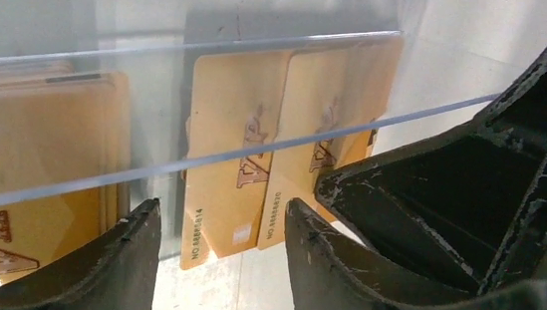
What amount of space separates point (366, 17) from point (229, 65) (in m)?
0.062

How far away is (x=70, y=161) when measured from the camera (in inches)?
4.17

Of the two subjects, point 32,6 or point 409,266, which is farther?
point 409,266

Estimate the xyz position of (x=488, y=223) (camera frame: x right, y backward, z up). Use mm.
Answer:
(62, -131, -20)

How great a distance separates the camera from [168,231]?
16.1 centimetres

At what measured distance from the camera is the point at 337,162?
0.616ft

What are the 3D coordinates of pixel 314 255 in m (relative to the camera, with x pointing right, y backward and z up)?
(0.009, -0.100, -0.023)

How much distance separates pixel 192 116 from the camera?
0.139 meters

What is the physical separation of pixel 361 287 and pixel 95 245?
0.060 metres

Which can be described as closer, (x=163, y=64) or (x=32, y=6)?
(x=32, y=6)

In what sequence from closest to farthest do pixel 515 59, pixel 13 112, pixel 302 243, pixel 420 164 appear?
pixel 13 112
pixel 302 243
pixel 420 164
pixel 515 59

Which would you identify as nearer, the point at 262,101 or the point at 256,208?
the point at 262,101

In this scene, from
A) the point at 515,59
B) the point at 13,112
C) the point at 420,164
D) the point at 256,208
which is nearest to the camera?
the point at 13,112

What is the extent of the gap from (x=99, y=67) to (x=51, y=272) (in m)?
0.060

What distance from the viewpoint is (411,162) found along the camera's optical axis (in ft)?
0.478

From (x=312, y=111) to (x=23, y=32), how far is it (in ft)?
0.334

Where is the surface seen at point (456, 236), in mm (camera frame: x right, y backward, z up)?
(56, -139, -25)

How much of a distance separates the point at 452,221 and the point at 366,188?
0.034 meters

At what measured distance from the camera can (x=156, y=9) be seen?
118 millimetres

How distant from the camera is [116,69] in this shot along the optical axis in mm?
119

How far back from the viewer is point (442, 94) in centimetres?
22.7

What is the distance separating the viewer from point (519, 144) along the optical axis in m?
0.114

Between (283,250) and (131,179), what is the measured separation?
10.0 centimetres
